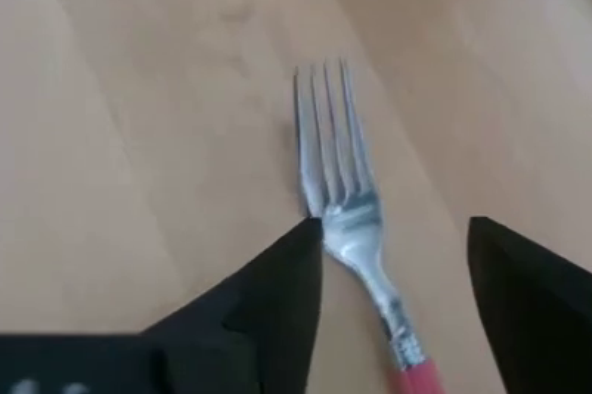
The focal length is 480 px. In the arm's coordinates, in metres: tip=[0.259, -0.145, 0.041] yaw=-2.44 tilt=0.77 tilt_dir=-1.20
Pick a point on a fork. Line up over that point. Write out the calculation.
Fork: at (349, 223)
Where the gripper would land: (332, 263)
Error right in the image ≈ 0.005 m
Error up in the image ≈ 0.013 m
Image right, in the arm's axes = (cos(yaw), sin(yaw)) = (cos(-2.44), sin(-2.44)) = (-0.764, -0.645)
Image up, in the arm's axes = (-sin(yaw), cos(yaw)) = (0.645, -0.764)
Move = error right * image right + error up * image up = 0.005 * (-0.764, -0.645) + 0.013 * (0.645, -0.764) = (0.005, -0.013) m
Target = tip + move = (0.259, -0.145) + (0.005, -0.013) = (0.264, -0.158) m
Distance to move = sqrt(0.005^2 + (-0.013)^2) = 0.014 m
Lined up before the move (within 0.02 m)? 0.014 < 0.02, so yes
